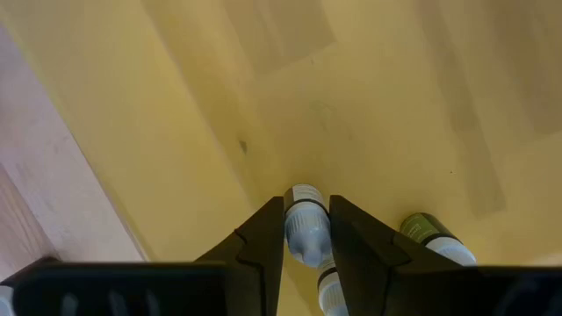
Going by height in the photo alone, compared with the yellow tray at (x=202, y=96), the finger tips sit lower.
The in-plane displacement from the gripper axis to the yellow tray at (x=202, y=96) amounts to 0.047m to the left and 0.038m up.
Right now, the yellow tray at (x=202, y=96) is 0.071m from the gripper tips.
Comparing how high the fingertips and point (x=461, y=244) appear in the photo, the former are higher.
